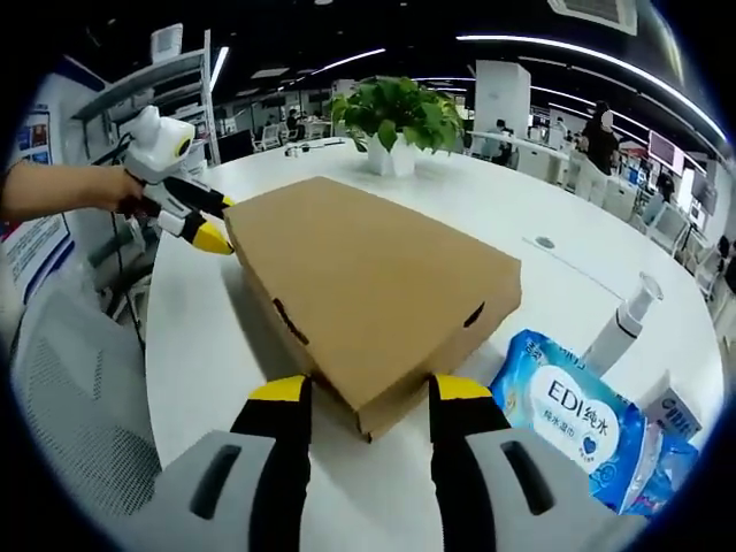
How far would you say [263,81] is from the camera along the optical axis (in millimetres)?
4581

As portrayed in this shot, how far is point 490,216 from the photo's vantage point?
42.6 cm

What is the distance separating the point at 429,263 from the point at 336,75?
7.440 meters

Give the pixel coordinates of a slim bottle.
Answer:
[621, 328]

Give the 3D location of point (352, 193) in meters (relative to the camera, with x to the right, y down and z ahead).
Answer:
(-0.018, -0.083, 0.250)

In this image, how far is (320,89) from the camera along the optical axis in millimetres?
5292

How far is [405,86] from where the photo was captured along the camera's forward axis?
1.475 ft

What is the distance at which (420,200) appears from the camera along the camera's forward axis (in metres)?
0.488

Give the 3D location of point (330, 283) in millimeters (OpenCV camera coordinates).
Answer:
(-22, 7, 139)

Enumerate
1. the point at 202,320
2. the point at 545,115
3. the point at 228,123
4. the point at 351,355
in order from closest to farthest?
1. the point at 351,355
2. the point at 202,320
3. the point at 545,115
4. the point at 228,123

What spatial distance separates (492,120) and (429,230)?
5.701 meters

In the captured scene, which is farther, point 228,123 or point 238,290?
point 228,123

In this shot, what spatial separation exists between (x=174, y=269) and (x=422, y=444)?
0.438 meters

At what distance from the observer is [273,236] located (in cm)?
18.8

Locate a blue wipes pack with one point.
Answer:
(569, 420)

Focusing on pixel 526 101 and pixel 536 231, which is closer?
pixel 536 231

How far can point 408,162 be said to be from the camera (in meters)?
0.632

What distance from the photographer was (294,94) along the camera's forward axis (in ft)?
17.011

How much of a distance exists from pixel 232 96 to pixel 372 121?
22.887 ft
